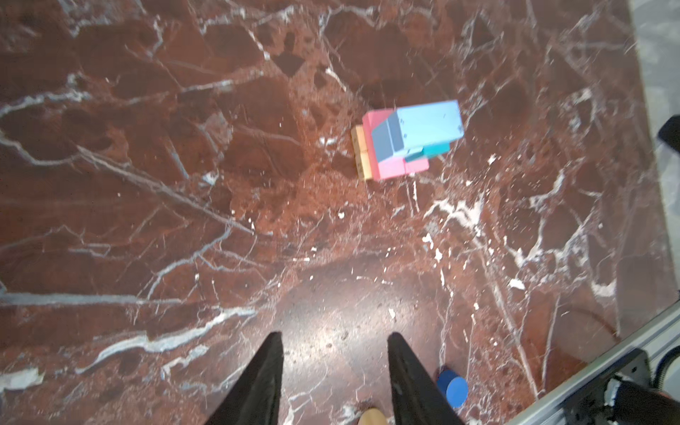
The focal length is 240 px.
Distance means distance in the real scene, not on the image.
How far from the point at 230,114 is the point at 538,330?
0.45 meters

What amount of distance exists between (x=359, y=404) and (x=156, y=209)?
10.07 inches

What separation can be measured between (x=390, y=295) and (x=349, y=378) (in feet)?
0.29

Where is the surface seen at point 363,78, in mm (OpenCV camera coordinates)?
(26, -135, 258)

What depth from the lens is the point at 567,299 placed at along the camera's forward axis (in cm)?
34.7

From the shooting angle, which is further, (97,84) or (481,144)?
(481,144)

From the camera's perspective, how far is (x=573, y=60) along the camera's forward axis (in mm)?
375

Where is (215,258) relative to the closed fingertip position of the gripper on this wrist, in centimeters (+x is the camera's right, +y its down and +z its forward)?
(-10.6, -1.4, 11.2)

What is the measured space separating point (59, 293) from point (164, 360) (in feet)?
0.28

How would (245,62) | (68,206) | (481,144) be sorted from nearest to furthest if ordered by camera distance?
(68,206)
(245,62)
(481,144)

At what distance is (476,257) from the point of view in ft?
0.97

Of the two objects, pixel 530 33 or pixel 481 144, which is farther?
pixel 530 33

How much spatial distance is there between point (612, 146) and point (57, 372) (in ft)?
2.40

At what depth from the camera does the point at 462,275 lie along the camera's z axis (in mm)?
289

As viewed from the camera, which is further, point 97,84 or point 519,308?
point 519,308

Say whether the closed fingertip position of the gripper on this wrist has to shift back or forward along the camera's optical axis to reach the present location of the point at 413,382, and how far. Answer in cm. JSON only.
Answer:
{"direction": "back", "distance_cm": 2.6}

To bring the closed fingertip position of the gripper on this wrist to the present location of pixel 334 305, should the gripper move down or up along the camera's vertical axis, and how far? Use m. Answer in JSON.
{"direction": "down", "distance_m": 0.036}

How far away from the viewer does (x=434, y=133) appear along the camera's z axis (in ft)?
0.63

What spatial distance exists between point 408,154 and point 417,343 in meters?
0.19

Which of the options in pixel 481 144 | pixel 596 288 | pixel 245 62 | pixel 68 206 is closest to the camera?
pixel 68 206

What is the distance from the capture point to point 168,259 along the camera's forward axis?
19.6 cm

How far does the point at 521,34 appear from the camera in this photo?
1.111 feet

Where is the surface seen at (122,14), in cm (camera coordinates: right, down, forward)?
(-17.5, -14.9, 19.2)

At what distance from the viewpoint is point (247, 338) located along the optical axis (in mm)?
212

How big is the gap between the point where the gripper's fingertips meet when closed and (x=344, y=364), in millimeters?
171

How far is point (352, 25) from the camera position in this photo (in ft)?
0.84

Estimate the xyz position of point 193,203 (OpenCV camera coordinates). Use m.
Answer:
(-0.123, -0.007, 0.203)
